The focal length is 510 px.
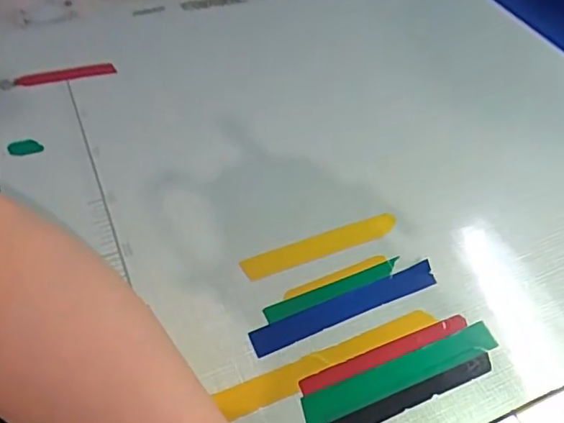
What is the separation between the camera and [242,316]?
0.303m

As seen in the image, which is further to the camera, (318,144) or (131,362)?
(318,144)

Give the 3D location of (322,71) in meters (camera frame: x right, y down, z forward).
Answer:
(0.058, -0.199, 0.730)

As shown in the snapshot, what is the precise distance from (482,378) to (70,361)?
0.713 ft

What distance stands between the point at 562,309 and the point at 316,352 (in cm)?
15.9

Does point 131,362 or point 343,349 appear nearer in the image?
point 131,362

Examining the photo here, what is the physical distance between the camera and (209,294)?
0.314 metres

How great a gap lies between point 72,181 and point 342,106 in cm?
56.7

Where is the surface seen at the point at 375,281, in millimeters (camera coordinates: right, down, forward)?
(59, 44, 324)

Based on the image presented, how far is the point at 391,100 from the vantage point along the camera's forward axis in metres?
0.891

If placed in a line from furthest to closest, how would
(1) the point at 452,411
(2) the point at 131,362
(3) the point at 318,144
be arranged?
1. (3) the point at 318,144
2. (1) the point at 452,411
3. (2) the point at 131,362

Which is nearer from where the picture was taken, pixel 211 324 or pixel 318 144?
pixel 211 324

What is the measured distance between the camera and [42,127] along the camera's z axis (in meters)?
0.399

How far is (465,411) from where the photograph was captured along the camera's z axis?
0.909ft

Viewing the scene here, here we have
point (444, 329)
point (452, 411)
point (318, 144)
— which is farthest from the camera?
point (318, 144)

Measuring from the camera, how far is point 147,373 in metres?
0.223

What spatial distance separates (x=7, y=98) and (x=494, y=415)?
425mm

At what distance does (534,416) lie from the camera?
277 millimetres

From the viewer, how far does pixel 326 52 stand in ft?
2.257

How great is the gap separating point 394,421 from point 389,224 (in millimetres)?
130

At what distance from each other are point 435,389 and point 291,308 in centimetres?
9.2

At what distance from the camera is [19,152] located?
38.3 centimetres

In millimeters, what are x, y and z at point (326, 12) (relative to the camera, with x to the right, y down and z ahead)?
(49, -222, 573)
